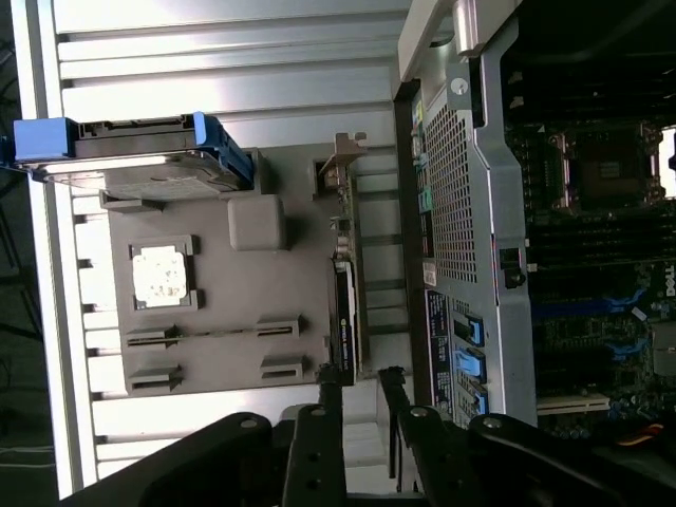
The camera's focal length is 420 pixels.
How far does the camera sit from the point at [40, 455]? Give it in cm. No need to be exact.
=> 118cm
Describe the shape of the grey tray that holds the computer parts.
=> The grey tray is roughly rectangular.
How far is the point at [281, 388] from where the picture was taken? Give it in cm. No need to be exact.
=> 37cm
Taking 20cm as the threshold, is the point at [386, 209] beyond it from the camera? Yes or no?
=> yes
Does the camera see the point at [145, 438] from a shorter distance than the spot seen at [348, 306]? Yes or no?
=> no
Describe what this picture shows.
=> A black gripper reaches over a grey tray of computer parts on a ribbed metal surface, next to an open computer case with a circuit board inside.
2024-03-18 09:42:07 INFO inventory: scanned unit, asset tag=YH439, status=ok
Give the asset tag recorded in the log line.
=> The asset tag recorded is YH439.
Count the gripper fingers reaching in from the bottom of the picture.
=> Two fingers
